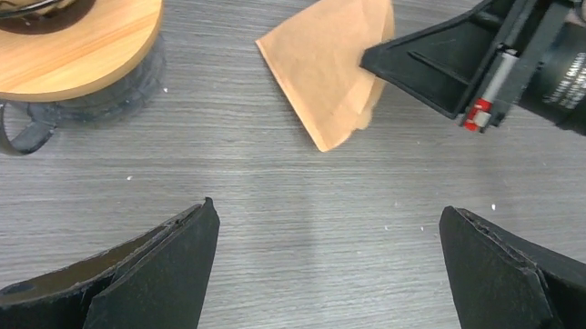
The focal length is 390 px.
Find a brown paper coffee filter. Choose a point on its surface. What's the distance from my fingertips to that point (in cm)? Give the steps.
Where the fingertips would meet: pixel (331, 216), depth ≈ 14.9 cm
Brown paper coffee filter: pixel (314, 48), depth ≈ 30.3 cm
Forward = object depth - fingertip depth = 30.3 - 14.9 = 15.4 cm
Right of the fingertips ≈ -1.6 cm
Down from the fingertips ≈ -11.1 cm
Straight-line distance = sqrt(forward^2 + right^2 + down^2) = sqrt(15.4^2 + (-1.6)^2 + (-11.1)^2) = 19.1 cm
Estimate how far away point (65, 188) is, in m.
0.270
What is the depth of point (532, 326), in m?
0.083
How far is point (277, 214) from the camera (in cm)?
31.1
